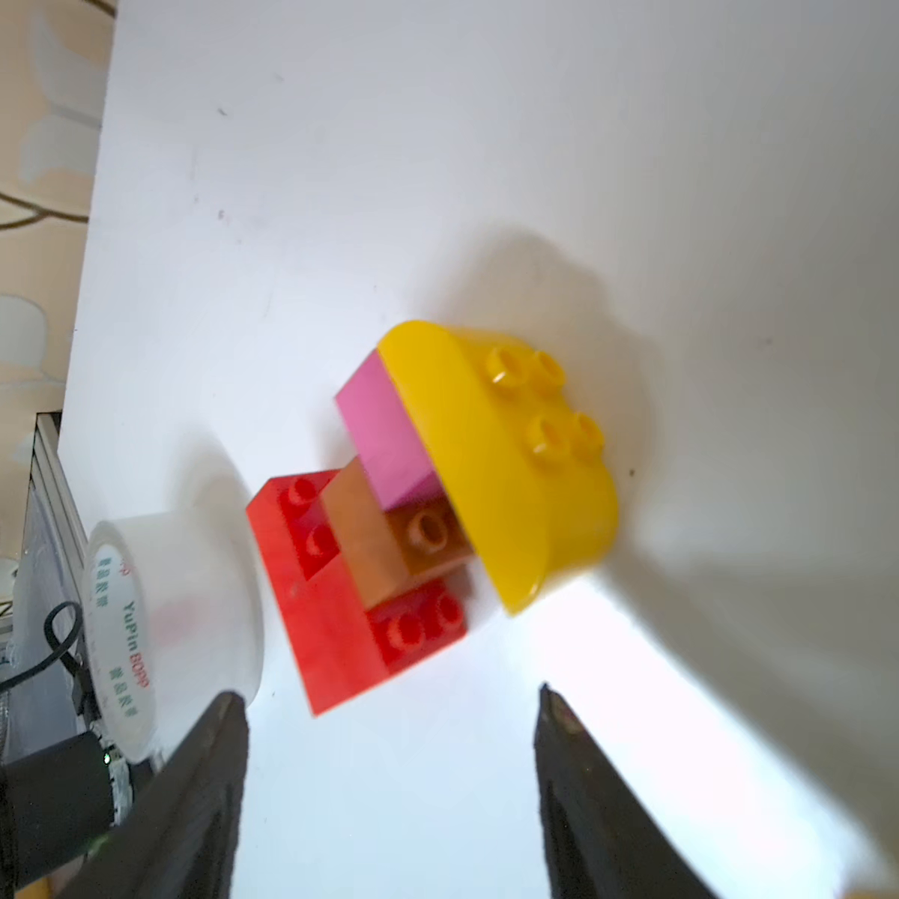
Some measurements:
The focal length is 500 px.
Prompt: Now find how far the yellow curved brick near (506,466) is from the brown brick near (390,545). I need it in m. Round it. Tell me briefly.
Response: Close to 0.03m.

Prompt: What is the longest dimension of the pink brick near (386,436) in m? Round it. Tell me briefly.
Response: About 0.03m, I think.

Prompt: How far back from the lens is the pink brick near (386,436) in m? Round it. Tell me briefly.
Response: The depth is 0.11m.

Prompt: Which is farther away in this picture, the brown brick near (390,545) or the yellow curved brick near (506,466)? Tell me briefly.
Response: The more distant is the brown brick.

